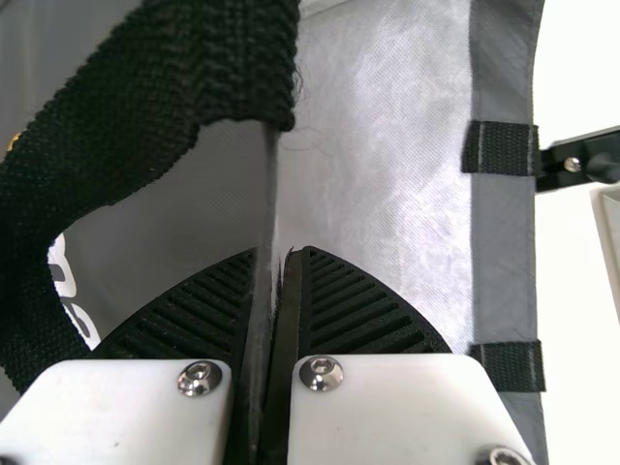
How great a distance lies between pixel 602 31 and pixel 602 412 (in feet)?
1.624

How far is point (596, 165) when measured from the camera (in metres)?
0.310

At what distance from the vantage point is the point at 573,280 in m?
0.505

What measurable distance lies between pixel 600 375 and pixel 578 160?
0.376 meters

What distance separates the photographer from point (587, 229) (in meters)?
0.473

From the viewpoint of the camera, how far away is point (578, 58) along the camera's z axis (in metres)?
0.389

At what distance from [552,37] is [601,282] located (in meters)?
0.308

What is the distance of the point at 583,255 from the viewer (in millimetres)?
486

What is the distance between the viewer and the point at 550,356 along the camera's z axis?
41.7 centimetres

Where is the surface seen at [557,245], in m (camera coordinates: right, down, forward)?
(0.328, 0.018, 0.502)

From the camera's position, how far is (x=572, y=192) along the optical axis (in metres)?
0.469

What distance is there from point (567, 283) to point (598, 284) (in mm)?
34

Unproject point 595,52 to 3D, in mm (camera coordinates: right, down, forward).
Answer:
(288, -181, 381)

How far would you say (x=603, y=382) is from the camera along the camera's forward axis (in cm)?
52.4

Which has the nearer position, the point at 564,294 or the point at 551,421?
the point at 551,421

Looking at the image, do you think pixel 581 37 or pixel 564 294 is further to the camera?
pixel 564 294

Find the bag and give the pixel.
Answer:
(387, 108)
